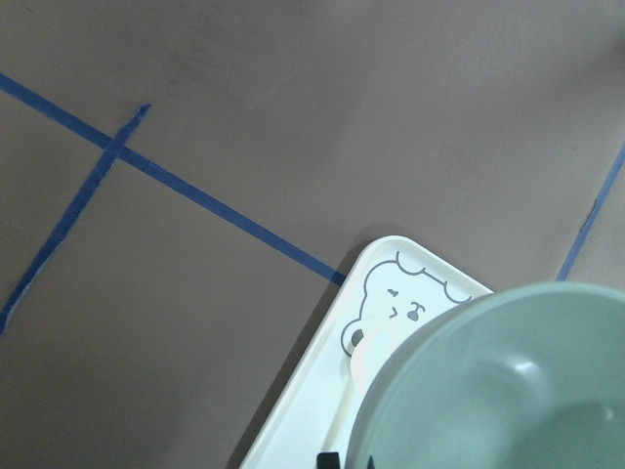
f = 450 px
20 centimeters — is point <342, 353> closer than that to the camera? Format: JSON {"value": false}
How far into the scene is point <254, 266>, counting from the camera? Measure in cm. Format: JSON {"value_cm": 36.0}
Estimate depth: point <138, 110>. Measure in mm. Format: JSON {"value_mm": 330}
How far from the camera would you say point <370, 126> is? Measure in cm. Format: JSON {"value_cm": 38.0}
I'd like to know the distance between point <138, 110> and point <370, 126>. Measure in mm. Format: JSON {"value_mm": 182}
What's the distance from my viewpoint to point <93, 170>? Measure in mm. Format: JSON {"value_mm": 325}
